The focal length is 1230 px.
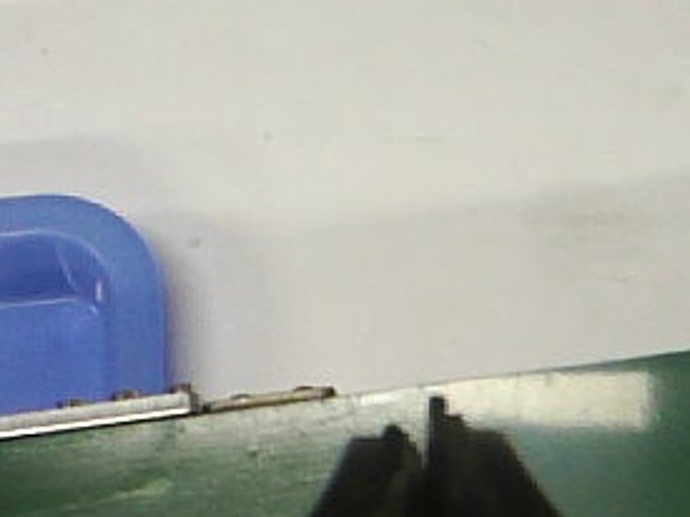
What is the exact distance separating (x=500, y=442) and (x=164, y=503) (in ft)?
0.657

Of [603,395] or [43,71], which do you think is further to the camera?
[43,71]

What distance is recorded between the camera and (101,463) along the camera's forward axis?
0.300 metres

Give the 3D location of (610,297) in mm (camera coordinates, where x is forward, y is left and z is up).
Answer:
(372, -81, -12)

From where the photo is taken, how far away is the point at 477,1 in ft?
1.341

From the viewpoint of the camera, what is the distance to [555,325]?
1.218 feet

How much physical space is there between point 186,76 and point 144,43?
1.9 centimetres

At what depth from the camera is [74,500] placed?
29.8 centimetres

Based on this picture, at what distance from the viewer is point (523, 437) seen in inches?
11.52

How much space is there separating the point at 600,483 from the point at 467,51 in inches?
6.63

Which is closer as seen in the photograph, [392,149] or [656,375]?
[656,375]

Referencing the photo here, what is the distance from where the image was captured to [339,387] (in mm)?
370

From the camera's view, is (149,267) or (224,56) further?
(224,56)

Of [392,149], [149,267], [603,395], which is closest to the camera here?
[603,395]

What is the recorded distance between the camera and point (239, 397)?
0.306 meters

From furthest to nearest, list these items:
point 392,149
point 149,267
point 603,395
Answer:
point 392,149, point 149,267, point 603,395

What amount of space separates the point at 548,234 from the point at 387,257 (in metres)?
0.050

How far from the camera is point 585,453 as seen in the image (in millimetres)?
290

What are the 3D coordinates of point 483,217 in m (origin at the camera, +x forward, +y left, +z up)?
(0.384, -0.043, 0.013)

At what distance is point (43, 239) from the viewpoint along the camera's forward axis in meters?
0.362

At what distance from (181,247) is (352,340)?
0.202 feet

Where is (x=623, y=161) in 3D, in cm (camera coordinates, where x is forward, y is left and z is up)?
(38.5, -8.8, 3.1)
